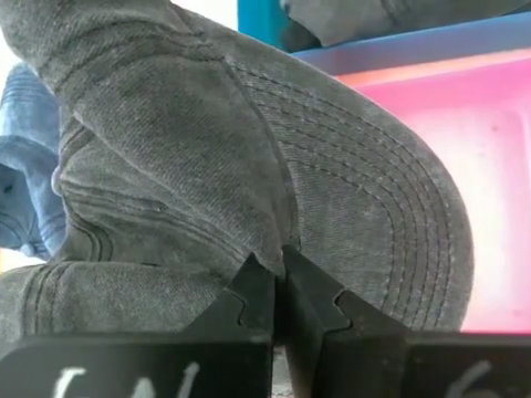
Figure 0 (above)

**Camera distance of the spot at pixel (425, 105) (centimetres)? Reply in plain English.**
The camera is 27.7 centimeters from the spot at pixel (425, 105).

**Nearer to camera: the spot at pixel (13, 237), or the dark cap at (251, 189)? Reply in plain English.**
the dark cap at (251, 189)

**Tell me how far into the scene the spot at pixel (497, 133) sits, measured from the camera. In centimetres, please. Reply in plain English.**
It's 26.9 centimeters away.

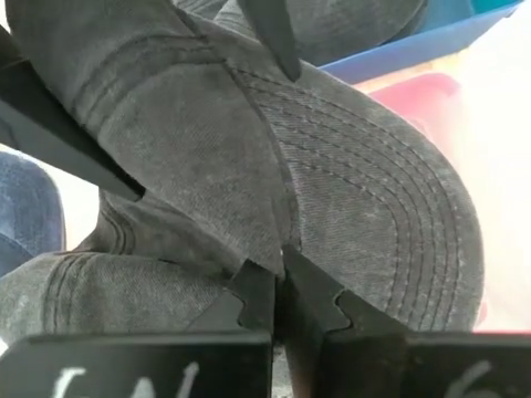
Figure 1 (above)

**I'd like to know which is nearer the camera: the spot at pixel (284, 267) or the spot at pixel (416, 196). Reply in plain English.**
Should be the spot at pixel (284, 267).

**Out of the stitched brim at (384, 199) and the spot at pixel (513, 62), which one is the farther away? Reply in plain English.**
The spot at pixel (513, 62) sits farther back.

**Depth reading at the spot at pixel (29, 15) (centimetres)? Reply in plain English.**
It's 9.1 centimeters away.

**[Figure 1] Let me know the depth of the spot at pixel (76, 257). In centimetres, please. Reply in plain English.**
Maybe 11.4 centimeters.

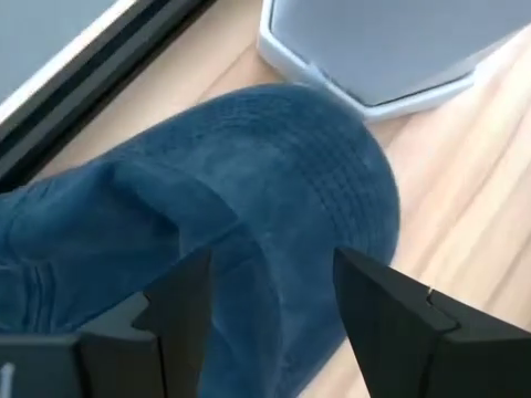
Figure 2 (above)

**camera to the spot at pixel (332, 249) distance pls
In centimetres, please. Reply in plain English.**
13.9 centimeters, roughly.

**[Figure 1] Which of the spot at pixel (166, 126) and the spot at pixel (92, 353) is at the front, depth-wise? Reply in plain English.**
The spot at pixel (92, 353) is closer to the camera.

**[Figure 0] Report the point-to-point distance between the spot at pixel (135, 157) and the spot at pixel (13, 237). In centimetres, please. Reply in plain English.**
About 35.0 centimeters.

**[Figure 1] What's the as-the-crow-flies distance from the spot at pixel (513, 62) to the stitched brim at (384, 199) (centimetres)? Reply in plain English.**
Just about 24.5 centimeters.

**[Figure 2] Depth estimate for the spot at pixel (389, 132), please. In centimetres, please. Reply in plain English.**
About 20.0 centimeters from the camera.

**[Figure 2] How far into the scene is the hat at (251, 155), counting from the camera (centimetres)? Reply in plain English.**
The camera is 13.4 centimeters from the hat at (251, 155).

